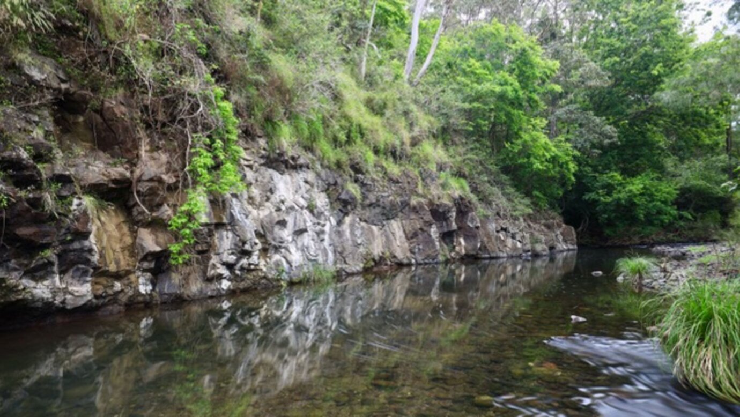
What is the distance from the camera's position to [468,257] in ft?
62.2

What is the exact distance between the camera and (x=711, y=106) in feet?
85.3

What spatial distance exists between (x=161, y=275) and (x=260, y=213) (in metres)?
2.71

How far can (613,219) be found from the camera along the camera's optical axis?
28.2 m

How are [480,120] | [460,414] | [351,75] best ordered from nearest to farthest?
[460,414] → [351,75] → [480,120]

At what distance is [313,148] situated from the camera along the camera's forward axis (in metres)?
12.6

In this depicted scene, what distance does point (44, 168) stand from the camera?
19.8ft

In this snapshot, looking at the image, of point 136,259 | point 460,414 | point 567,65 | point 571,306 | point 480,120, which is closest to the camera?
point 460,414

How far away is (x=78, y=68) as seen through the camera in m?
7.05

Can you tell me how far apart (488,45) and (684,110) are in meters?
13.8

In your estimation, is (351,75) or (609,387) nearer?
(609,387)

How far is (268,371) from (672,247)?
82.2 ft

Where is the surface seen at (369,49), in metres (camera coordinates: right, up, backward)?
(-0.04, 7.31, -19.59)

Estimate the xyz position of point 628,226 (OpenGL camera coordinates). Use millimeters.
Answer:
(16982, -1217, -28047)

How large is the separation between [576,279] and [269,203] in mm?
9408

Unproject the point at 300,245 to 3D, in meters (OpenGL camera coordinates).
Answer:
(-1.77, -0.93, -10.78)

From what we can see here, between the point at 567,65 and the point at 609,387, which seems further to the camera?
the point at 567,65

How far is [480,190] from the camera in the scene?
20688 mm

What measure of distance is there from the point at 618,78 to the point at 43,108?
30.3 meters

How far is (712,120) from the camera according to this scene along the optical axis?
2711cm

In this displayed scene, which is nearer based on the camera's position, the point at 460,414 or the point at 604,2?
the point at 460,414

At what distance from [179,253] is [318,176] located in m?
5.34

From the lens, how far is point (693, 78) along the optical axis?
13.4 m
